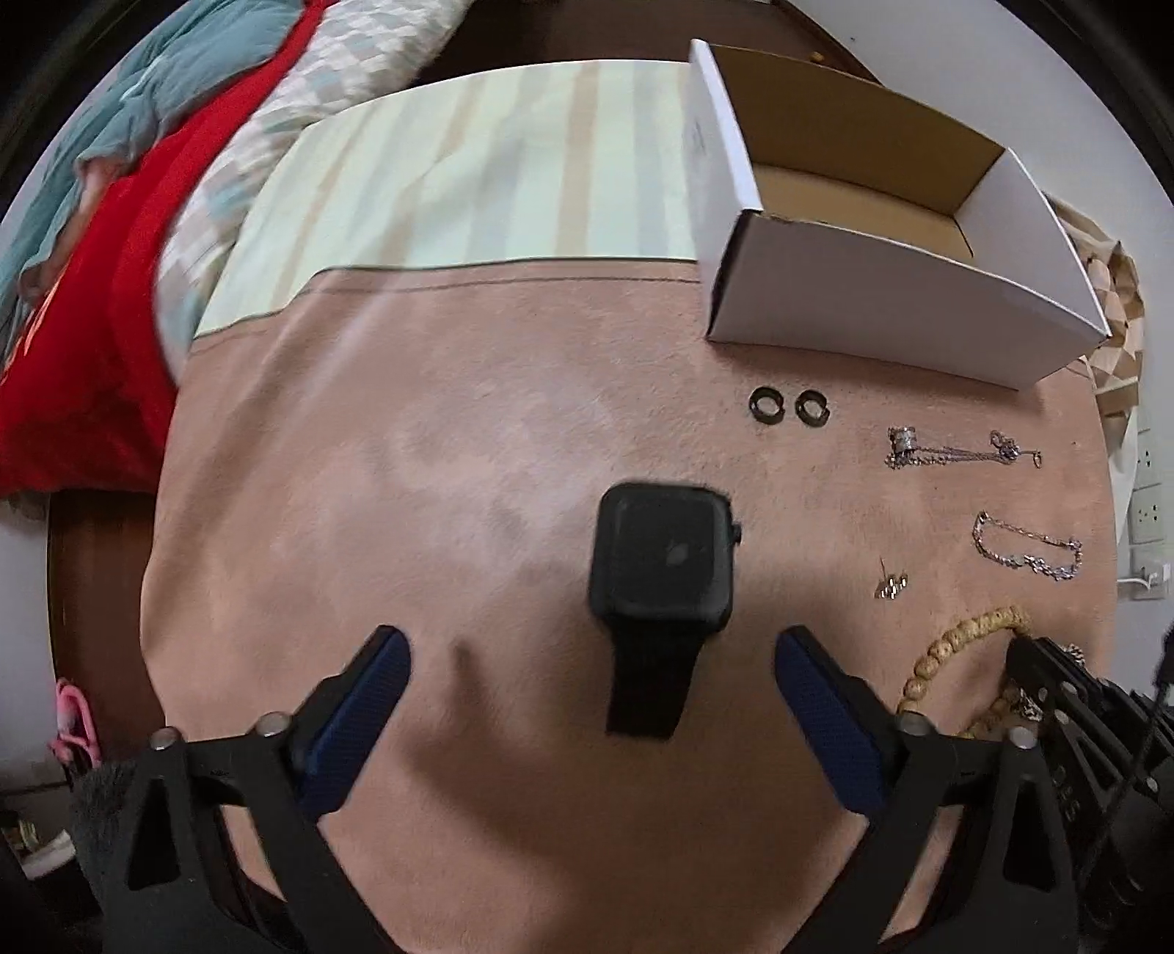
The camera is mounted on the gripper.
Query: Looking at this photo's reflection in a mirror, which side of the picture is the pink suede cloth located at x=410, y=470 on, left or right?
a. right
b. left
Result: a. right
Query: Which side of the image is free of the pink suede cloth located at x=410, y=470, right or left?
a. right
b. left
Result: a. right
